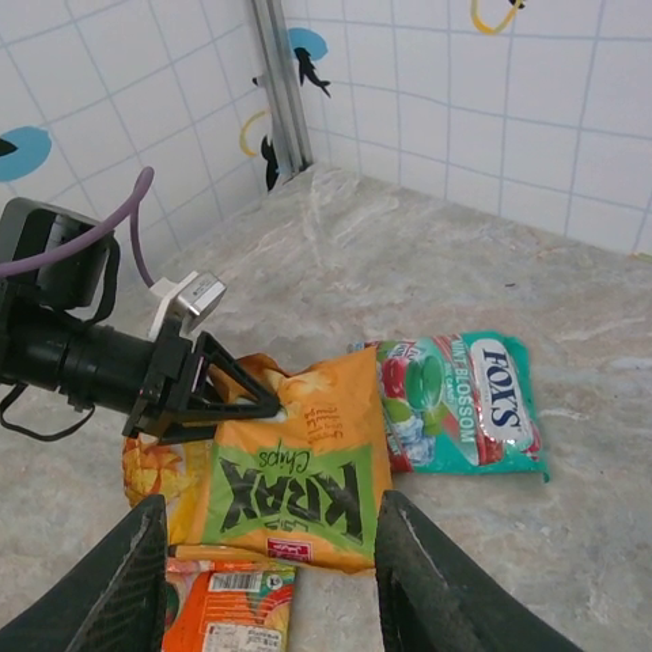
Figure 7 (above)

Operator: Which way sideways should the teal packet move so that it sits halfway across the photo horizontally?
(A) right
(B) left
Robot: B
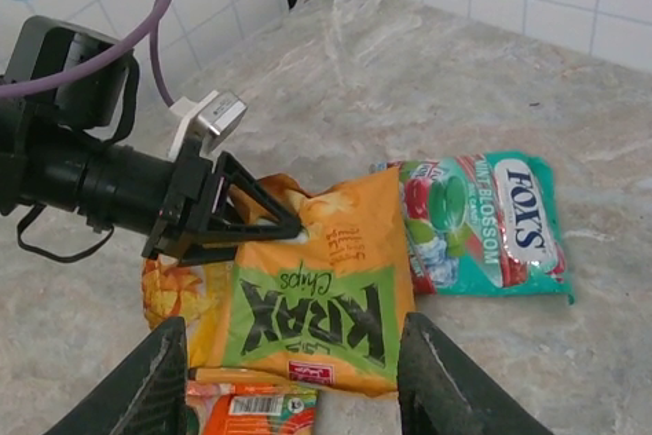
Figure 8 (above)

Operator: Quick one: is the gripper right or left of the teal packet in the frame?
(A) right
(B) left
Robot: B
